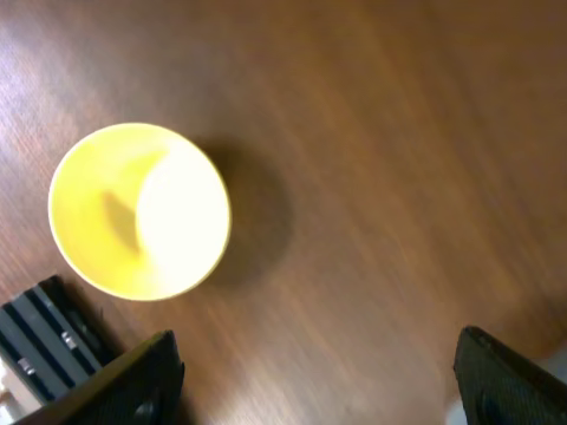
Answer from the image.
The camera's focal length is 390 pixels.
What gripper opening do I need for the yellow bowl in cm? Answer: ~12 centimetres
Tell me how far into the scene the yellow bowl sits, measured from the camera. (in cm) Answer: ~30 centimetres
